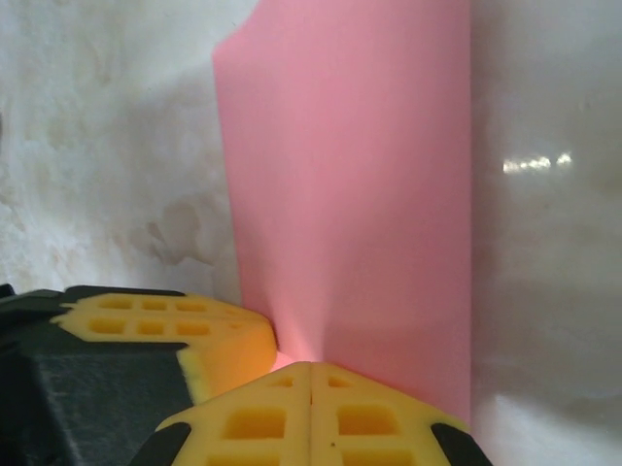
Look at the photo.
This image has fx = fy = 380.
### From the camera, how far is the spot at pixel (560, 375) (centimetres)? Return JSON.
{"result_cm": 8.4}

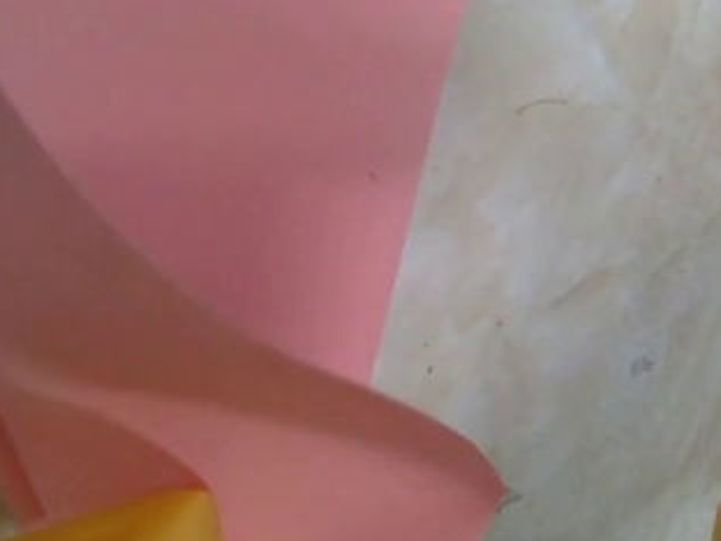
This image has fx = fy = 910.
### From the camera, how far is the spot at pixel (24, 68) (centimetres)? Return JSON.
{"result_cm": 8.0}

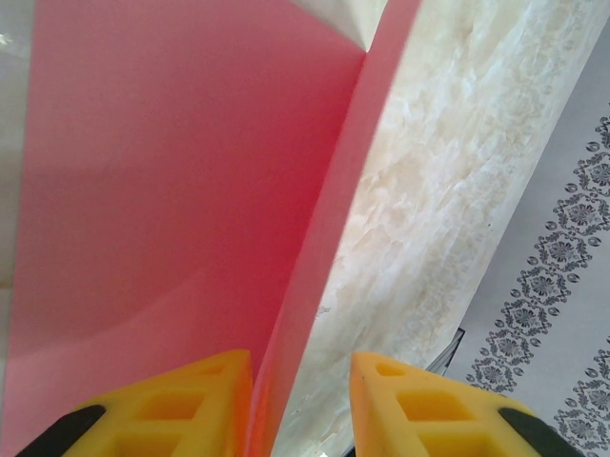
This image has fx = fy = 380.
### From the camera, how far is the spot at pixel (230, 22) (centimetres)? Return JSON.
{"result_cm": 8.7}

